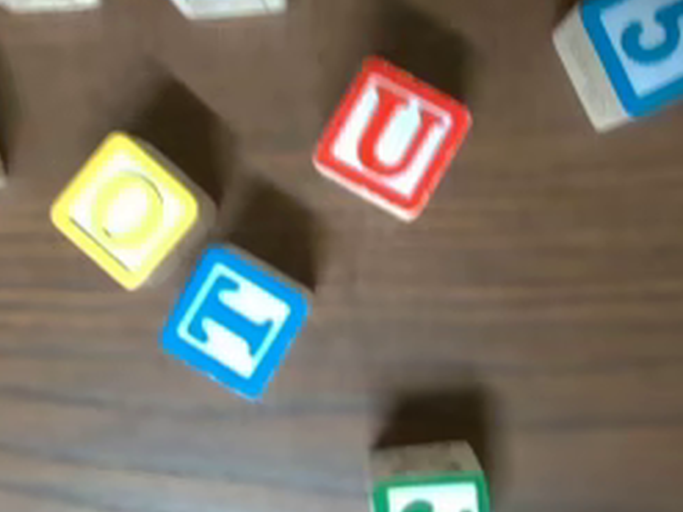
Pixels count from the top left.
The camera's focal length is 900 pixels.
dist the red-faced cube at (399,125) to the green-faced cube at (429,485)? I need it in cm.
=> 9.2 centimeters
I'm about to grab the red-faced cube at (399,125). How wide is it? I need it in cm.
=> 3.1 centimeters
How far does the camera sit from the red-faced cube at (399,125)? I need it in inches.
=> 8.8 inches
